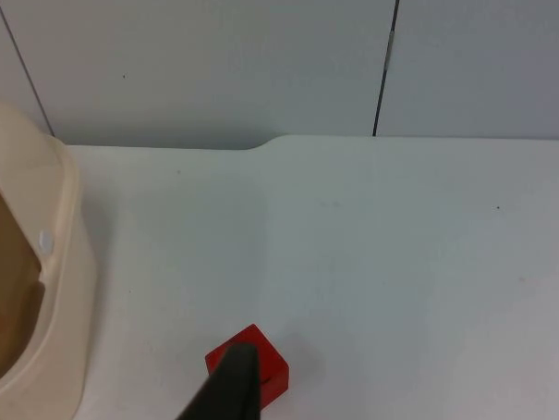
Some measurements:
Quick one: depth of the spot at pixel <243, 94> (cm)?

Roughly 63.7 cm

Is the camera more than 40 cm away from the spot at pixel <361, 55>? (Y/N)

Y

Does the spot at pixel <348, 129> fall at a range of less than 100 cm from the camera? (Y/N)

Y

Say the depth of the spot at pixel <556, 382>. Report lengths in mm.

Roughly 475 mm

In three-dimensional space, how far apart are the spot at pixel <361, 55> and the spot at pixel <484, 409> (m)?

Roughly 0.356 m

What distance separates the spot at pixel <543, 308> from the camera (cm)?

Roughly 52.3 cm

